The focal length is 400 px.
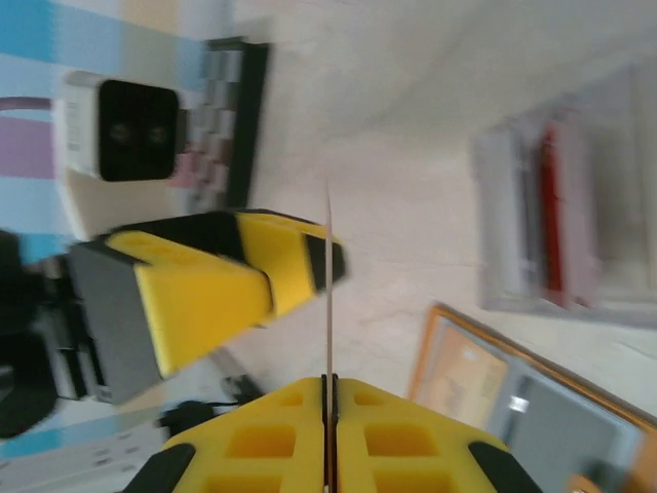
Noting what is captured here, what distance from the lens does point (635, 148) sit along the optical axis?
20.7 centimetres

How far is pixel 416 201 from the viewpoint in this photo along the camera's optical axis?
1.099 ft

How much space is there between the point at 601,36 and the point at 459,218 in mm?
134

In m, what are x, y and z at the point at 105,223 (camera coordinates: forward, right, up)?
(0.181, -0.098, 0.011)

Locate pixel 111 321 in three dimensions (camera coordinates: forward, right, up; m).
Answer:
(0.136, -0.072, -0.025)

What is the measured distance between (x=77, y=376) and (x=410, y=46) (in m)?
0.331

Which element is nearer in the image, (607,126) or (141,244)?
(141,244)

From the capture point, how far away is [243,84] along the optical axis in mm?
551

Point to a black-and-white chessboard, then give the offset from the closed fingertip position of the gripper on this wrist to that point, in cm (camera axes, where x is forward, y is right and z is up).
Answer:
[232,113], offset (47.6, -13.0, 22.5)

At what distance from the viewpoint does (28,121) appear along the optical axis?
0.602m

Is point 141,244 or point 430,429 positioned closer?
point 430,429

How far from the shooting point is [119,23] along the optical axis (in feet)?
2.113

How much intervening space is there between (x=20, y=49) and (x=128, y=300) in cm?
66.7

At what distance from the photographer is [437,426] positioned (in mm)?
68

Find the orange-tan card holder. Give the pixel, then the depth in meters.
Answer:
(463, 376), 0.294 meters

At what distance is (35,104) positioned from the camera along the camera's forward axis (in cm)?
60.4

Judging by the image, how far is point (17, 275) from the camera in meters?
0.182

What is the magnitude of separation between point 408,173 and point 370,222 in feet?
0.211

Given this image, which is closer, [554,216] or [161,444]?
[554,216]
